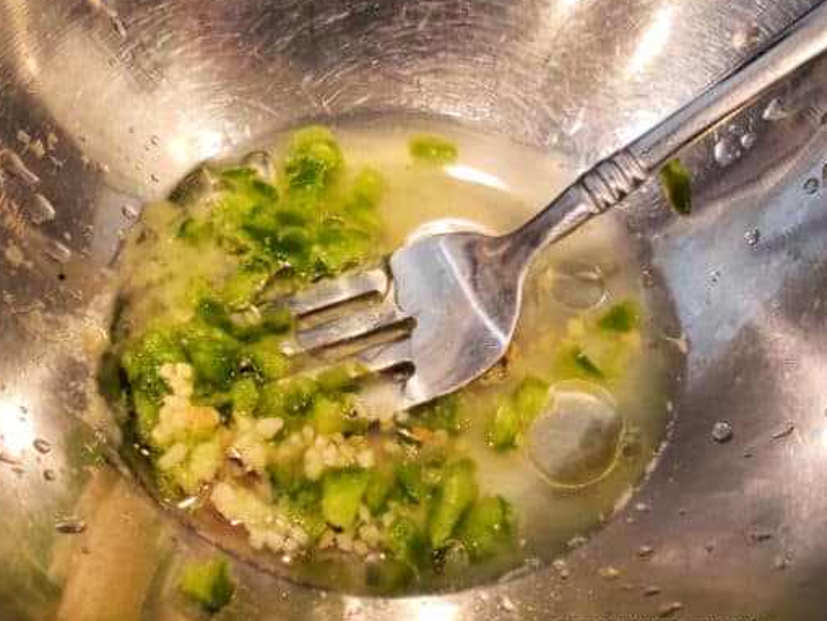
Measured across, the oil in bowl at (x=320, y=415) comes to 9.7 cm.
End to end, the green pepper piece at (x=450, y=499) spans about 1.6 cm.
Measured point to point, the oil in bowl at (x=320, y=415) and the fork tine at (x=351, y=325) are 1.7 cm apart.
In this image, the depth of the fork tine at (x=351, y=325) is roughly 25.3 cm.
The green pepper piece at (x=450, y=499) sits 24.3 cm from the camera.
